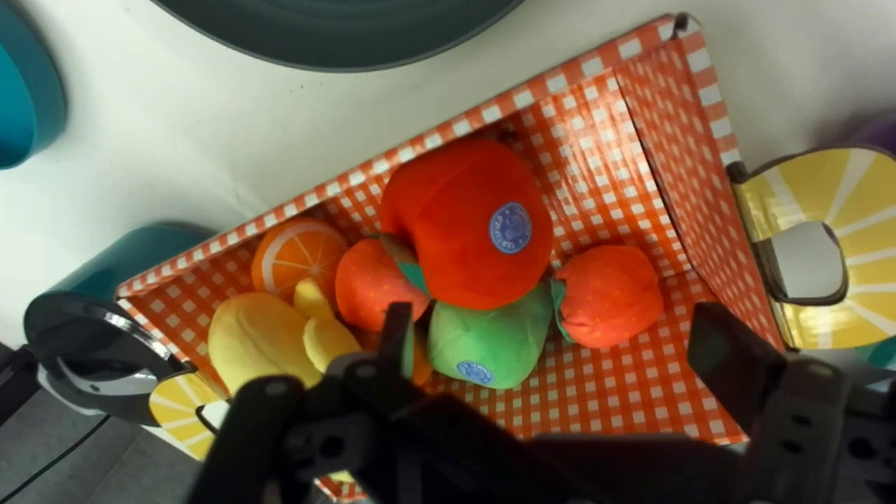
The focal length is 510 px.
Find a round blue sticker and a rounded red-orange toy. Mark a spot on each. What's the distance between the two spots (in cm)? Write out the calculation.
Round blue sticker: at (512, 225), depth ≈ 21.1 cm
Rounded red-orange toy: at (605, 284), depth ≈ 24.9 cm
Gap across the image ≈ 5.7 cm
Depth gap = 24.9 - 21.1 = 3.8 cm
Total distance = sqrt(gap across the image^2 + depth gap^2) = sqrt(5.7^2 + 3.8^2) = 6.9 cm
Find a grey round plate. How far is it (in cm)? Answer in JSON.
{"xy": [331, 36], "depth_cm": 23.4}
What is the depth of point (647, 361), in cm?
25.8
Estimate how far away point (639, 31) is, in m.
0.138
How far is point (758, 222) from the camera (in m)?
0.160
